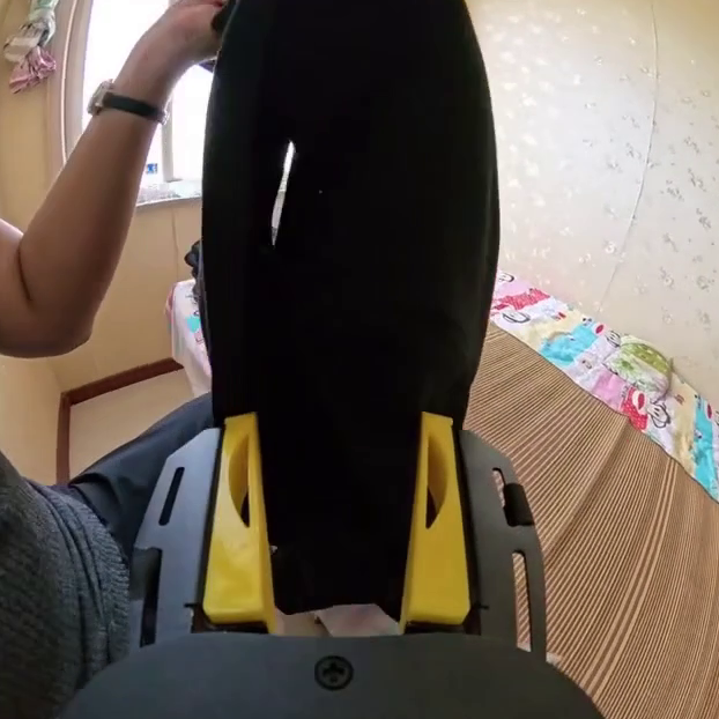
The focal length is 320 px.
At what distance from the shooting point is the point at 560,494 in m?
0.57

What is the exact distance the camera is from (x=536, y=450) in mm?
678

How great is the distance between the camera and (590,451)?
0.69 meters

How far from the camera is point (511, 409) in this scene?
0.79 m

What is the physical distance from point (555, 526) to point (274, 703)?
668 mm

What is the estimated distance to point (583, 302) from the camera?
1.55 meters

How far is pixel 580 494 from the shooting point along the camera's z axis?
57.6 cm

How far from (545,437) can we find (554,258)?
1347 millimetres

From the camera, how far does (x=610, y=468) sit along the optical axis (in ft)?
2.13

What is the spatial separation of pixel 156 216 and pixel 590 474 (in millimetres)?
2045

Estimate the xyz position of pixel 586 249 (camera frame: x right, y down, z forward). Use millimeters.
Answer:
(1193, -629, 1473)

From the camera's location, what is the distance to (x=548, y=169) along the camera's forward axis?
1509 mm

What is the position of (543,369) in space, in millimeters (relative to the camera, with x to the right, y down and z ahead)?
(606, 12, 986)

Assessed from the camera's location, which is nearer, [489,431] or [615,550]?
[615,550]

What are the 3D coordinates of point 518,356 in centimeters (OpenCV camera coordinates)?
(52.8, -2.5, 102.5)

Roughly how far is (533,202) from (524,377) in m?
1.29

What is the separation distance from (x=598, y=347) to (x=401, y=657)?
160.5 centimetres

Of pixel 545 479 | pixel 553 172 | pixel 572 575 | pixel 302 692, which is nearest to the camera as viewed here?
pixel 302 692

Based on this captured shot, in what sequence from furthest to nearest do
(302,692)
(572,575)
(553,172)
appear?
(553,172), (572,575), (302,692)

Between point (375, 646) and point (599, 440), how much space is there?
3.139 ft

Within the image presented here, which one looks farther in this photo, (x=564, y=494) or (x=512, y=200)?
(x=512, y=200)

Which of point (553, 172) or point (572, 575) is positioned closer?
point (572, 575)

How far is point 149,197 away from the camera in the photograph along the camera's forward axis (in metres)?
1.42
